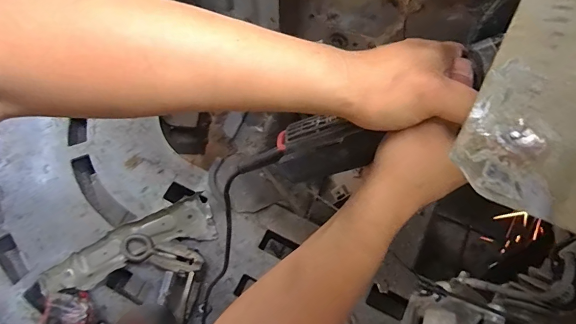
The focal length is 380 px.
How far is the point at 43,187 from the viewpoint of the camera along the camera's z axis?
41.60 inches

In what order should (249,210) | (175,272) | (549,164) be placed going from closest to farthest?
(549,164) → (175,272) → (249,210)

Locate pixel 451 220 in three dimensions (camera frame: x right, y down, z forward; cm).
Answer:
(65.0, 23.2, 152.9)

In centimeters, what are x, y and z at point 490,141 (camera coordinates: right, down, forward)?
(5.3, -0.5, 10.0)

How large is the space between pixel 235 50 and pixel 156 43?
0.050 metres

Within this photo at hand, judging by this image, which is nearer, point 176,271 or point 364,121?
point 364,121

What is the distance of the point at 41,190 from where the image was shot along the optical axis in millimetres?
1052

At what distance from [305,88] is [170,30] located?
0.319 feet

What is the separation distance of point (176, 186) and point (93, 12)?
85.2 centimetres

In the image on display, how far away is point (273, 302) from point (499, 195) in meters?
0.259

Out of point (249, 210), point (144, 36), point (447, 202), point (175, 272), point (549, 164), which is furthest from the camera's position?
point (447, 202)

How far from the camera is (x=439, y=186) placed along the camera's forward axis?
0.288 metres

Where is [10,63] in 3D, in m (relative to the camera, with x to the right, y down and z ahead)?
(-0.159, -0.056, 0.220)

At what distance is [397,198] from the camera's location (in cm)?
28.8

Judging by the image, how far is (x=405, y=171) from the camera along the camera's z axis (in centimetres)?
28.5

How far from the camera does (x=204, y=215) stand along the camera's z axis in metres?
0.997

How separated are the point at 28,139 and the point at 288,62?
3.752ft

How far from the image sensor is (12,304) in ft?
3.021

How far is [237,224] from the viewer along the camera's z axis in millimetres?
990

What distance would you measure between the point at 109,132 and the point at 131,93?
0.959 m

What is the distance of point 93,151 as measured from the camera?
3.578 feet

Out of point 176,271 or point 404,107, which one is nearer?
point 404,107

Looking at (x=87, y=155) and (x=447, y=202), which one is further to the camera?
(x=447, y=202)
